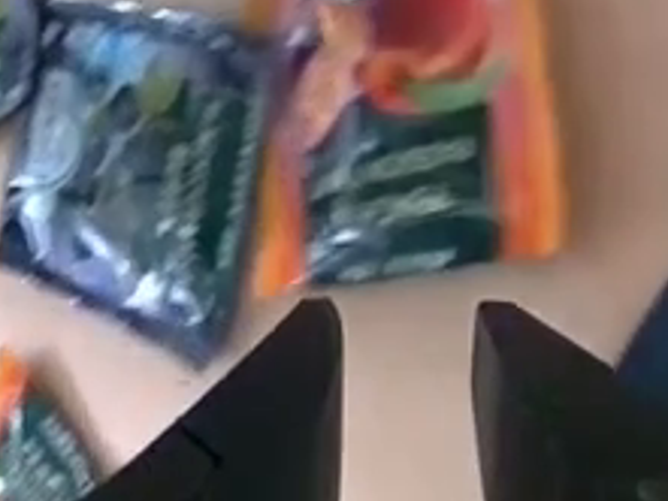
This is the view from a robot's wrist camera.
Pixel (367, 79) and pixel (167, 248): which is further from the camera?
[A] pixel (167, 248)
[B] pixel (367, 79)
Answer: A
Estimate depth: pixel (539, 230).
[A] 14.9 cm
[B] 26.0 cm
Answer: A
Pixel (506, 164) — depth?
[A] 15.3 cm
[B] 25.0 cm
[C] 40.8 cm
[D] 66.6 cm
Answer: A
